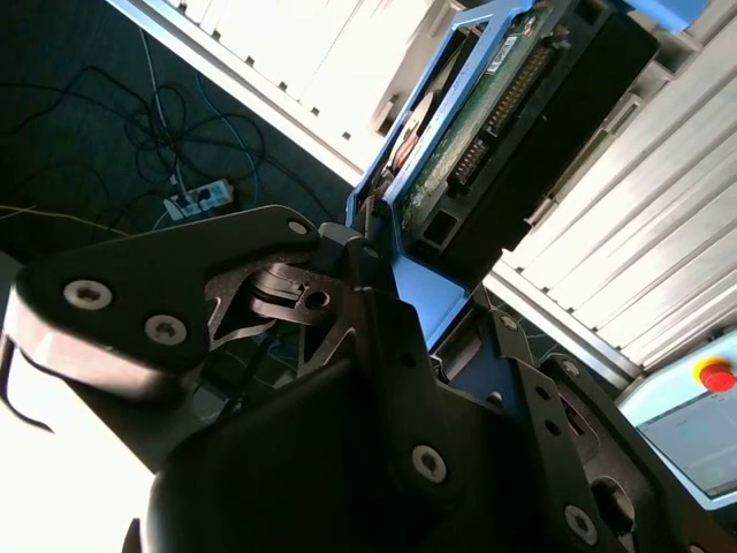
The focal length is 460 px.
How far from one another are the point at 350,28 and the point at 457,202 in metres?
0.36

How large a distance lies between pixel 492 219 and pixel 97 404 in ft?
0.33

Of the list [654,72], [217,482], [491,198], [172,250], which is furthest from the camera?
[654,72]

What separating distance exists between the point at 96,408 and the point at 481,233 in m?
0.10

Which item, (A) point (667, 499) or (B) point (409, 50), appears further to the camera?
(B) point (409, 50)

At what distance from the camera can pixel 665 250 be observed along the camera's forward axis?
1.544ft

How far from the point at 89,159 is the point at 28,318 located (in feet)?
5.48

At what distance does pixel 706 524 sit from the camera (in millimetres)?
89

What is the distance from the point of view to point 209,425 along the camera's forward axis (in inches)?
2.61

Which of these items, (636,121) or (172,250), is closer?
(172,250)

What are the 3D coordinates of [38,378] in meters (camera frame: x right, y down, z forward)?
(-0.050, 0.016, 0.068)

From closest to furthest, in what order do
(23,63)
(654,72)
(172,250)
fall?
(172,250)
(654,72)
(23,63)

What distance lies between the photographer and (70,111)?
1.39 meters

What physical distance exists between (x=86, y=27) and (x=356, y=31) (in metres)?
1.25

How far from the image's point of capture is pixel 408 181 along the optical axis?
0.526ft

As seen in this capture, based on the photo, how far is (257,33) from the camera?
437 mm

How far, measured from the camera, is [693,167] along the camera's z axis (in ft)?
1.41

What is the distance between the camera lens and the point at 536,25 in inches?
4.70

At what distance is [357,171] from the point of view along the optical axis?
48.6 cm

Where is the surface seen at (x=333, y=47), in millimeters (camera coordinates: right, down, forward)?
(-32, -216, 433)

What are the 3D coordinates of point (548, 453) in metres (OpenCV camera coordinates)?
(0.033, 0.032, 0.082)
